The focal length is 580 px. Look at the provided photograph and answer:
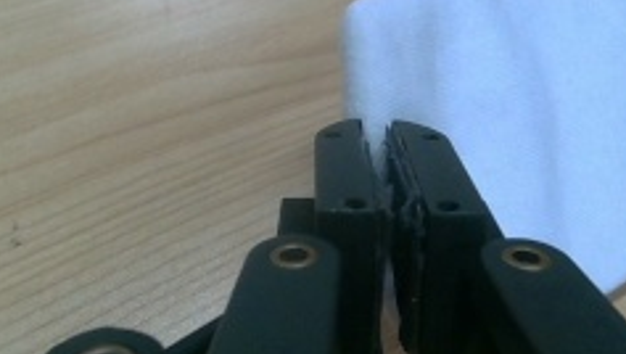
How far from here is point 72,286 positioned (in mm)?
127

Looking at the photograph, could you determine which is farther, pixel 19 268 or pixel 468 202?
pixel 19 268

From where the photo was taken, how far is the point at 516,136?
132 mm

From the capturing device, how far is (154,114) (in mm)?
152

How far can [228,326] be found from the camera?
6.3 centimetres

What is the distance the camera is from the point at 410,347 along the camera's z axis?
88 millimetres

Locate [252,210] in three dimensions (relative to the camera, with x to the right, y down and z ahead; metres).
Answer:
(-0.014, 0.008, 0.139)

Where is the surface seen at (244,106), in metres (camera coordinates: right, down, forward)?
(-0.018, -0.019, 0.155)

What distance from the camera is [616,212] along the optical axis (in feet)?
0.425

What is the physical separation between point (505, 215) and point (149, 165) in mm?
86

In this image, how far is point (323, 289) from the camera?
0.228 ft

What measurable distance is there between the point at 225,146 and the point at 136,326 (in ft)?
0.162

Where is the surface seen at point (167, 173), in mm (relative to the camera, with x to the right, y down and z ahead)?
(-36, -1, 143)

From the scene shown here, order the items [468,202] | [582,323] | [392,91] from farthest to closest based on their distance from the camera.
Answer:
[392,91]
[468,202]
[582,323]

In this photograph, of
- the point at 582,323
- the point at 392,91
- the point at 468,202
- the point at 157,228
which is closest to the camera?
the point at 582,323

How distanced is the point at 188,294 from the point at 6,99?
0.244 ft

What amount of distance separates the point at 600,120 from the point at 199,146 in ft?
0.337

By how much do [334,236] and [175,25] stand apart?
0.362 feet

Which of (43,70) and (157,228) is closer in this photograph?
(157,228)

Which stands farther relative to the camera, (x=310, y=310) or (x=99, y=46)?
(x=99, y=46)

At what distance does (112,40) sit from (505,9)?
10.9 centimetres

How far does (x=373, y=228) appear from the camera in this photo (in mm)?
83

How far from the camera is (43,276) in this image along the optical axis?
0.420 ft
